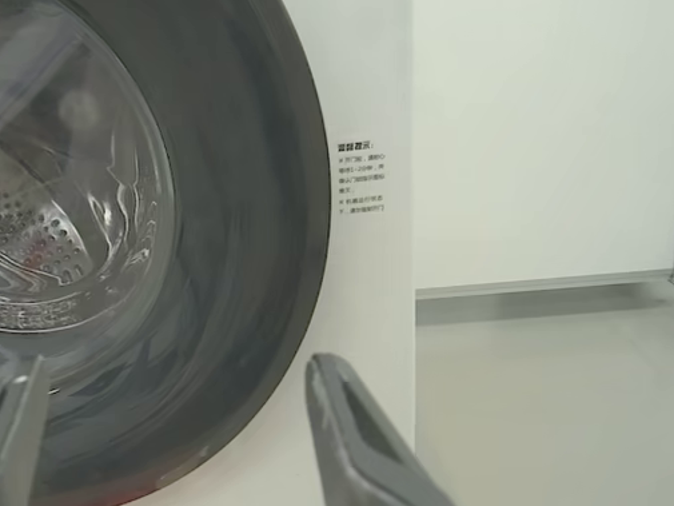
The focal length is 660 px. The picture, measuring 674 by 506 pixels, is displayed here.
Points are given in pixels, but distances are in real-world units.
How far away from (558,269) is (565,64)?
1.052 ft

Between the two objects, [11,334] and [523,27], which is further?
[523,27]

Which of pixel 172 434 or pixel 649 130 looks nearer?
pixel 172 434

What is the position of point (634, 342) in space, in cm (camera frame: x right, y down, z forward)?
(47.9, 15.2, 117.3)

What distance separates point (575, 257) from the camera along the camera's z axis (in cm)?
118.7

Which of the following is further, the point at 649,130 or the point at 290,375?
the point at 649,130

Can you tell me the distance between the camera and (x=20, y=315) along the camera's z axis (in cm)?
48.1

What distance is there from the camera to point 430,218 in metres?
1.13

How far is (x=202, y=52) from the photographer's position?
39.8cm

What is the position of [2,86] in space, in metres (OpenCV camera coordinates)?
(-0.226, -0.116, 0.432)

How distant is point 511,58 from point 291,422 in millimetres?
741

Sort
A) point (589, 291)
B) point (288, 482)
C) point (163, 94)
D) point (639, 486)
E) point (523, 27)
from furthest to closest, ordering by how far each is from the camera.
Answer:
point (589, 291), point (523, 27), point (639, 486), point (288, 482), point (163, 94)

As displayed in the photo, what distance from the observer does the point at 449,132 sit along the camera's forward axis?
1.10 meters

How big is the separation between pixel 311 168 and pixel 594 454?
0.67 m

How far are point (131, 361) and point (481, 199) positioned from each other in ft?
2.58

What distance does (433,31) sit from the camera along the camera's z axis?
104.1 centimetres

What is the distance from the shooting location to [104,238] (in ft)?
1.57

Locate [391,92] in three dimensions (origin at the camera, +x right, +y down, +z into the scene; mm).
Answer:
(31, -98, 446)

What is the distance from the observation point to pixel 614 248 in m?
1.19

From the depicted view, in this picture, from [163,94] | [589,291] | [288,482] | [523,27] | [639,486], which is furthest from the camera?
[589,291]

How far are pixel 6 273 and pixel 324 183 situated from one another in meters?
0.26

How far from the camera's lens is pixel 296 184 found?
42.5 centimetres

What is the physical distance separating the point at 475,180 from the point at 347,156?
27.76 inches
